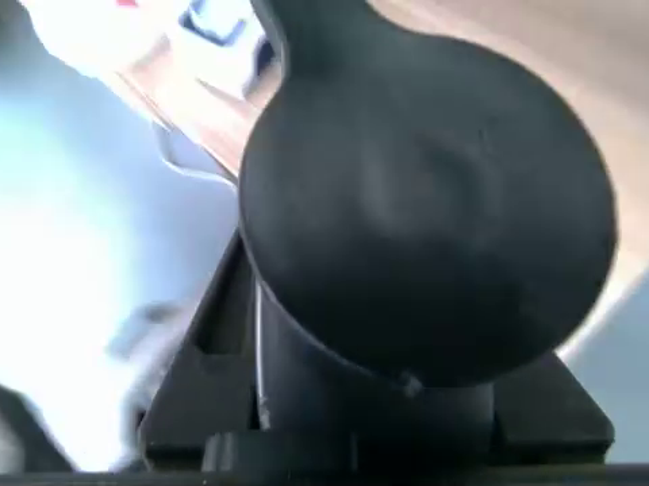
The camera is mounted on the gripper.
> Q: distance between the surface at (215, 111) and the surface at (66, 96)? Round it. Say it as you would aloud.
one hundred forty-one centimetres
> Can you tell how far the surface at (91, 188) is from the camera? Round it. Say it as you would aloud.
one hundred forty-one centimetres
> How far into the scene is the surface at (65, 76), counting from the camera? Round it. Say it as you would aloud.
one hundred sixty-one centimetres
